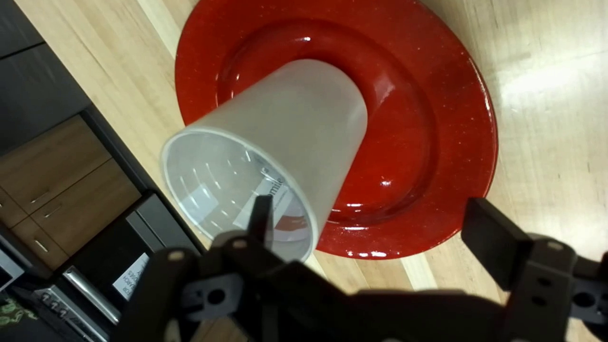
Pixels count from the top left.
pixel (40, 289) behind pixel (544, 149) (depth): 1882 mm
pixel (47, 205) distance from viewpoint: 2107 mm
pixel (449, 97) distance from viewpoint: 211 mm
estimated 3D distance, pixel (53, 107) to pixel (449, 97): 2575 mm
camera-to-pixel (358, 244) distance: 323 mm
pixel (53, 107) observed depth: 2162 mm
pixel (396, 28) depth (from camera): 201 mm
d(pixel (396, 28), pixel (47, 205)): 2511 mm
